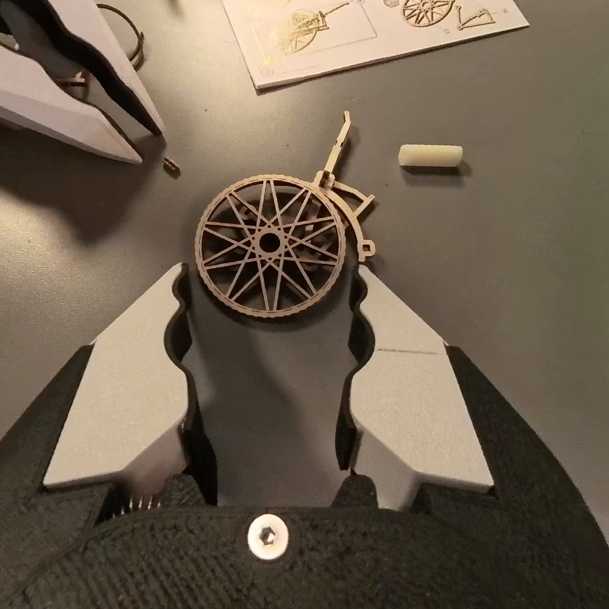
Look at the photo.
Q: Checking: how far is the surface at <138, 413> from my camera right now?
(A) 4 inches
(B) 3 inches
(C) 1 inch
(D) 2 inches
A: B
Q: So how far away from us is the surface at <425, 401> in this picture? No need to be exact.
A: 3 inches
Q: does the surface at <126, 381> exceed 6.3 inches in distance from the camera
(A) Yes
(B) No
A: B
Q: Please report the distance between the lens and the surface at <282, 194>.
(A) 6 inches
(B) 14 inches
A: A
